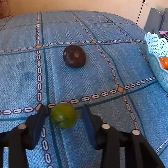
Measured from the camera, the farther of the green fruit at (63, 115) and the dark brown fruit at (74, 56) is the dark brown fruit.
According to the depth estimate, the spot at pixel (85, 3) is 0.812 m from the camera.
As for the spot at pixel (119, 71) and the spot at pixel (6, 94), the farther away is the spot at pixel (119, 71).
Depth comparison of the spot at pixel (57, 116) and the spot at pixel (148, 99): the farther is the spot at pixel (148, 99).
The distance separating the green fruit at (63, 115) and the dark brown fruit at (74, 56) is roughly 0.097 m.
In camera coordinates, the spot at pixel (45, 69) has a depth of 0.159 m.
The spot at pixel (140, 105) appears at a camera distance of 0.155 m.
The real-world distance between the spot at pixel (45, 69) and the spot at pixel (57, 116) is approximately 0.089 m.
